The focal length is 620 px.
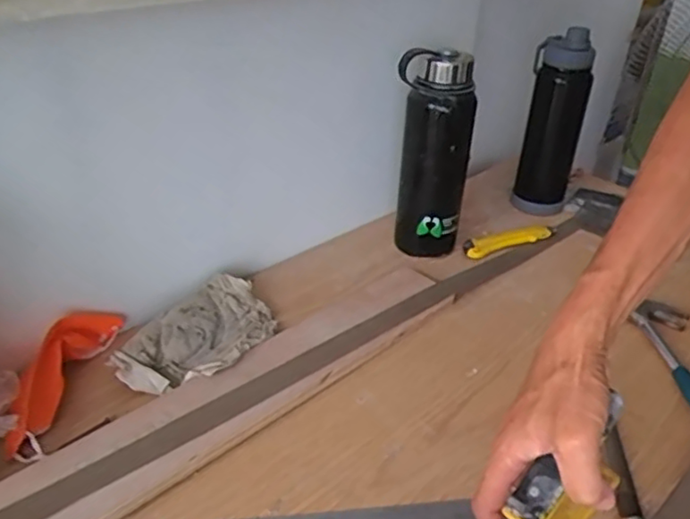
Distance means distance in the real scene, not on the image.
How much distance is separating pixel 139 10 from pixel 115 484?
388 millimetres

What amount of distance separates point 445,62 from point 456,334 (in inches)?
12.73

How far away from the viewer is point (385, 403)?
24.39 inches

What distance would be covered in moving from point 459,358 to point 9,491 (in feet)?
1.447

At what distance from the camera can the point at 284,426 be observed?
0.588 metres

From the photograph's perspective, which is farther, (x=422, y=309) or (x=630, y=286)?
(x=422, y=309)

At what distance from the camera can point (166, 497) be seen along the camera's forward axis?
51.5 centimetres

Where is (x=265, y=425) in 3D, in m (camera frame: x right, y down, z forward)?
(-0.074, 0.154, 0.577)

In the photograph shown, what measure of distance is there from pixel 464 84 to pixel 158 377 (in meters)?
0.476

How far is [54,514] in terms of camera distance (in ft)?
1.536

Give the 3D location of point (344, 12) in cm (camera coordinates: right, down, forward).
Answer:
(-0.1, -28.5, 71.8)

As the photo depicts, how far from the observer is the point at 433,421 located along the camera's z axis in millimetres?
600

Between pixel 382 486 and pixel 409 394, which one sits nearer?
pixel 382 486

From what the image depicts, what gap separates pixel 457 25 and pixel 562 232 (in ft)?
1.108

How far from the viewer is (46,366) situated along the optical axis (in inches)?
23.20

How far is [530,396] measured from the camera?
1.289 feet

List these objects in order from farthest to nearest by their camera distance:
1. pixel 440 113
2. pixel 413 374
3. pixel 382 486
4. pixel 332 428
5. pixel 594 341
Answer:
pixel 440 113 → pixel 413 374 → pixel 332 428 → pixel 382 486 → pixel 594 341

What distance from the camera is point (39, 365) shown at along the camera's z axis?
586 millimetres

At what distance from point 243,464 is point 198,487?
4.2 centimetres

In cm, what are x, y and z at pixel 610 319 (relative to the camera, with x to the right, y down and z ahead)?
(16.6, 3.7, 38.8)

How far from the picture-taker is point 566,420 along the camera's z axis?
363mm

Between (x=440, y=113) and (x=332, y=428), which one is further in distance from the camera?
(x=440, y=113)

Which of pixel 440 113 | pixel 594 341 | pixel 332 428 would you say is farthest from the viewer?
pixel 440 113
